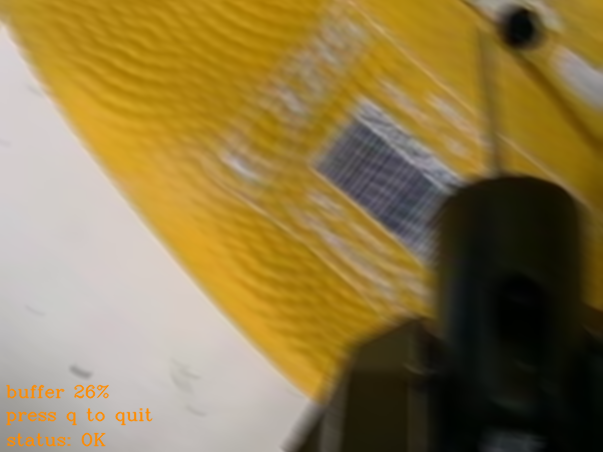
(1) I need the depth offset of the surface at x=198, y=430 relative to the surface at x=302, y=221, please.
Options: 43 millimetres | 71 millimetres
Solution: 71 millimetres
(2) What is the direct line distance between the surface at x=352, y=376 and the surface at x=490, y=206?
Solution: 22 millimetres.
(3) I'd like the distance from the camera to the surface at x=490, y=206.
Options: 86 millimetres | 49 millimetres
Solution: 86 millimetres
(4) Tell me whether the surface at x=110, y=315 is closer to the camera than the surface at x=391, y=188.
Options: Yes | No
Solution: No
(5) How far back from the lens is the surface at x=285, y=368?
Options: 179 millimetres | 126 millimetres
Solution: 126 millimetres
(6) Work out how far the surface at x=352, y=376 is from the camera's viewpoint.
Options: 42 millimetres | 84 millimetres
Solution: 84 millimetres
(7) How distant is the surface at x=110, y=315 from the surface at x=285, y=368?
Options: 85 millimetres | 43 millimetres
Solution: 85 millimetres
